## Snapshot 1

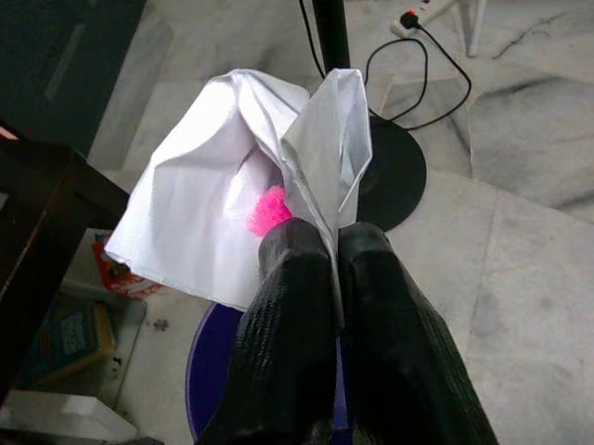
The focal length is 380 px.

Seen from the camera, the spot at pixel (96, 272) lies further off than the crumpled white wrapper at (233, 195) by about 26.6 in.
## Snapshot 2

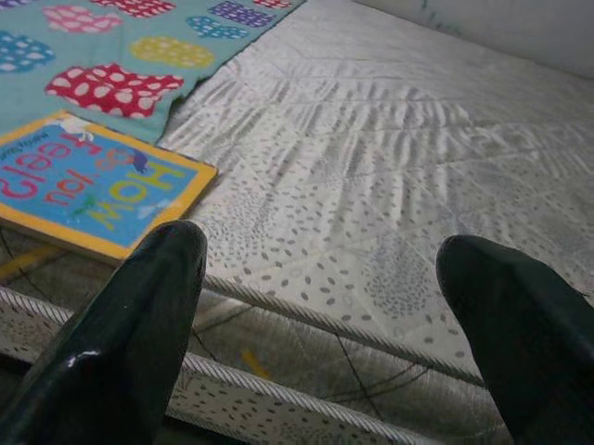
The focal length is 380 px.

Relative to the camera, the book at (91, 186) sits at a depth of 13.2 in.
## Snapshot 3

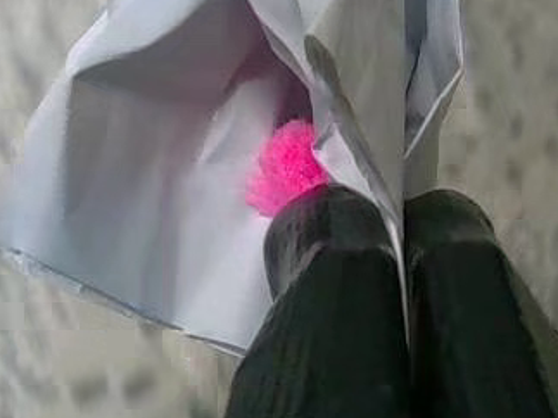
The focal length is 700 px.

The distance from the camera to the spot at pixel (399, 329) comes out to 2.6 in.
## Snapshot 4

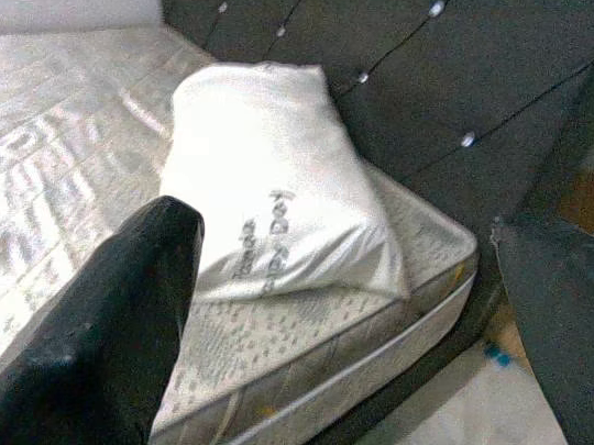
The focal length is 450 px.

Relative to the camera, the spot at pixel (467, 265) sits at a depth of 30.8 in.
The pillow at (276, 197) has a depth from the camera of 24.4 in.
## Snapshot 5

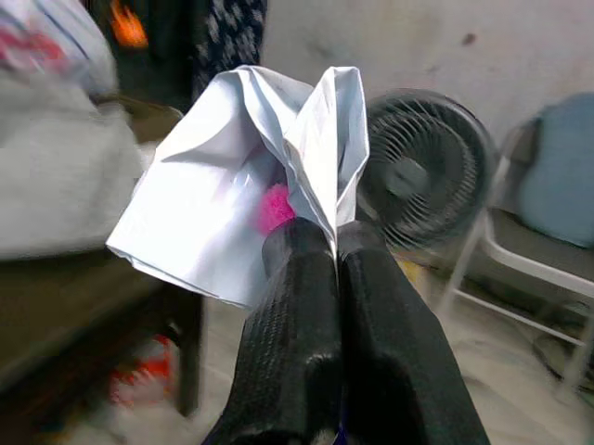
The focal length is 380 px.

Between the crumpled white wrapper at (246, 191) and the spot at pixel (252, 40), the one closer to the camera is the crumpled white wrapper at (246, 191).
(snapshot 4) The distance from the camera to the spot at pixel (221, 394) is 21.0 in.
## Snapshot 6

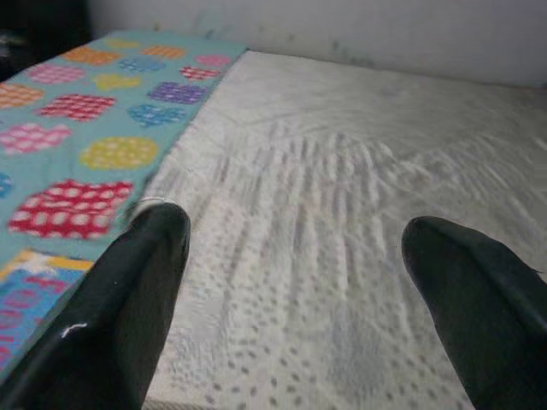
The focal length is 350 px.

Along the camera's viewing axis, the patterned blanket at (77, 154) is 23.8 in out.
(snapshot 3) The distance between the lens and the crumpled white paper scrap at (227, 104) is 4.8 in.
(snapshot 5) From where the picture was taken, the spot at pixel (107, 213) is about 15.7 in away.
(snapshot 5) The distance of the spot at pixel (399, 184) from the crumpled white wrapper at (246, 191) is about 20.3 in.
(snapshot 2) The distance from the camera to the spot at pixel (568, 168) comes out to 26.3 in.
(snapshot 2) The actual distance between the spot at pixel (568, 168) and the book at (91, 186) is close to 29.2 in.
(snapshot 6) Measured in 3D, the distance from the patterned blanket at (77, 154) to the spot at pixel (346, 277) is 19.6 in.
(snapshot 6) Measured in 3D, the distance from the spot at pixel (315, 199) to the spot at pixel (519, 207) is 15.3 in.
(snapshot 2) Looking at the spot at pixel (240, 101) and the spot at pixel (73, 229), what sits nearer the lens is the spot at pixel (73, 229).
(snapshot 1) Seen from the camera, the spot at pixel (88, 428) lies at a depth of 24.3 in.
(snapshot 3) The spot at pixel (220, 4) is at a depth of 4.4 in.
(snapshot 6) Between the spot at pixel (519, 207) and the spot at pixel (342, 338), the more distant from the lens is the spot at pixel (519, 207).
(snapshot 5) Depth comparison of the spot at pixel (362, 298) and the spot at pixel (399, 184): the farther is the spot at pixel (399, 184).
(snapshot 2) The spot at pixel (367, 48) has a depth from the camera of 35.6 in.
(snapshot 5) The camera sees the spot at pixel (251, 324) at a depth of 2.6 in.
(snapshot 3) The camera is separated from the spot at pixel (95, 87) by 4.1 in.
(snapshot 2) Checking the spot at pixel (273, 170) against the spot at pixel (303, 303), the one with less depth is the spot at pixel (303, 303).
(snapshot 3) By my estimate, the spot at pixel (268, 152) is 4.7 in from the camera.
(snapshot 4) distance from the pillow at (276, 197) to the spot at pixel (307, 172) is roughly 2.6 in
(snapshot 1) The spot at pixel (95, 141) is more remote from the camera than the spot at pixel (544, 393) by 15.8 in.
